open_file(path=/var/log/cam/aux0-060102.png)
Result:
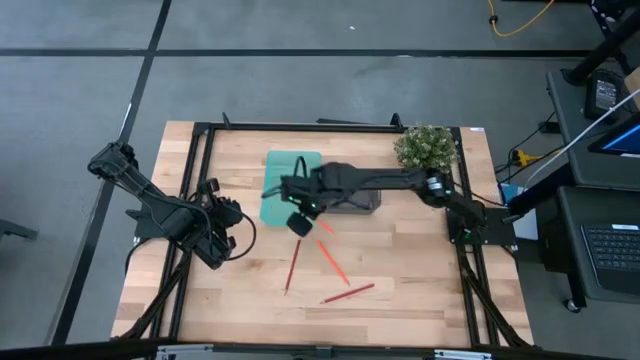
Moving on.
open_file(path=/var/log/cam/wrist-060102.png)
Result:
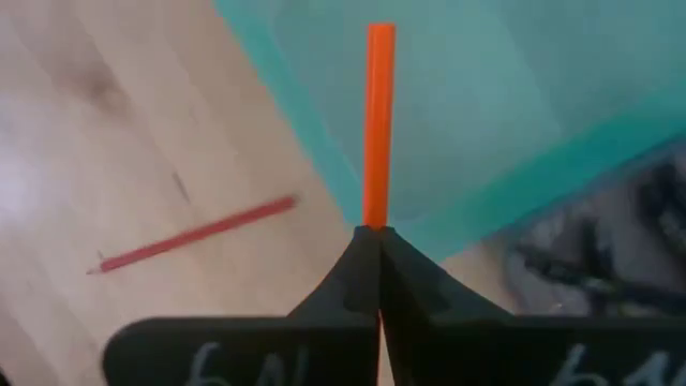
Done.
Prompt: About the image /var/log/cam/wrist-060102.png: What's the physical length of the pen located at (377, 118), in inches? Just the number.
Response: 2.2

